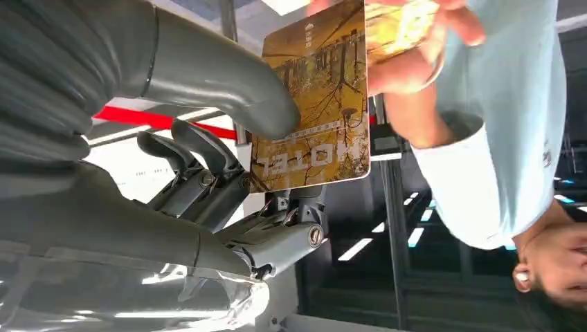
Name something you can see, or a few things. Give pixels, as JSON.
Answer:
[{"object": "card", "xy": [315, 104]}]

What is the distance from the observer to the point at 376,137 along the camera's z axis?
107.5 centimetres
